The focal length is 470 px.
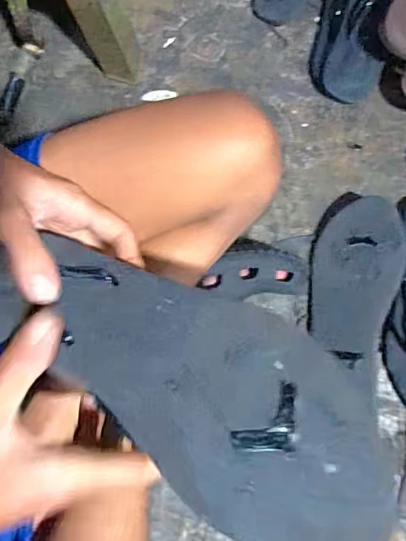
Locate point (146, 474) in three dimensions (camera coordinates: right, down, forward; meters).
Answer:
(-0.032, 0.109, 0.300)

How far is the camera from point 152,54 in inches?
24.81

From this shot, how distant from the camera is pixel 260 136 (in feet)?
1.16

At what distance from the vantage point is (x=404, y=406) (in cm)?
56.3

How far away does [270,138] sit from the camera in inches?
13.97

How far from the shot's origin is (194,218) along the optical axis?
381 millimetres

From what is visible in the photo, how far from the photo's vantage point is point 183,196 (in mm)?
368

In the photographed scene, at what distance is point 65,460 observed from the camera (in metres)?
0.29

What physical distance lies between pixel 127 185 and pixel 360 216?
12.23 inches

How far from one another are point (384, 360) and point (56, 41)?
603 mm

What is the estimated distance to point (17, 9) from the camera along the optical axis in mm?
483

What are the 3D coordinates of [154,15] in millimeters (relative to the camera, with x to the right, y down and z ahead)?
(-74, -386, 639)

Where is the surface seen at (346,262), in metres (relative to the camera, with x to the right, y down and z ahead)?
(0.167, -0.016, 0.554)

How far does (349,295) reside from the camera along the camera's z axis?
1.813ft
